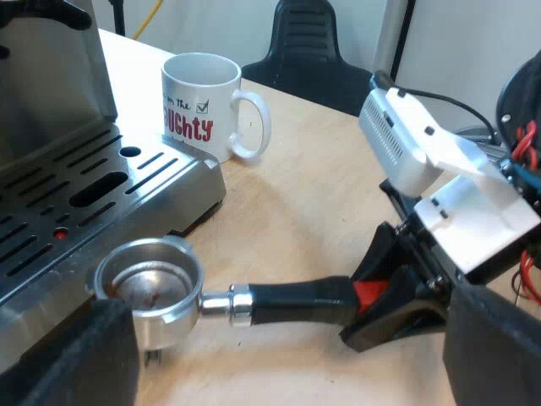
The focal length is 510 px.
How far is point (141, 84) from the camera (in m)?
0.689
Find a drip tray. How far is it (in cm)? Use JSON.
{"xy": [107, 189], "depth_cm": 42.9}
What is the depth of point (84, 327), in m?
0.099
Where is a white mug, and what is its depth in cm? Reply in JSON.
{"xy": [204, 95], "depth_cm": 50.1}
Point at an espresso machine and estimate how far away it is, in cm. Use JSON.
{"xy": [87, 186], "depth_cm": 41.6}
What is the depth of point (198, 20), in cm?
150.1
